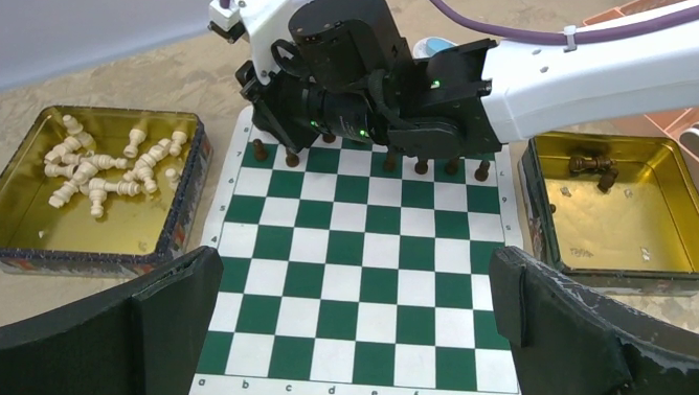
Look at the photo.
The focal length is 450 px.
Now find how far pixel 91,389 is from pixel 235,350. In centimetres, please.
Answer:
roughly 34.8 centimetres
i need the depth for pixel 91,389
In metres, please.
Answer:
Its depth is about 0.086 metres.
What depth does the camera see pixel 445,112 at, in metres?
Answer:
0.321 metres, roughly.
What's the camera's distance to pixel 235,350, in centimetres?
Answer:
About 41.5 centimetres.
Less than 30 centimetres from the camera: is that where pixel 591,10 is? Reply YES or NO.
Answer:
NO
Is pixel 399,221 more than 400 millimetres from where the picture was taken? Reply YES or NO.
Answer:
YES
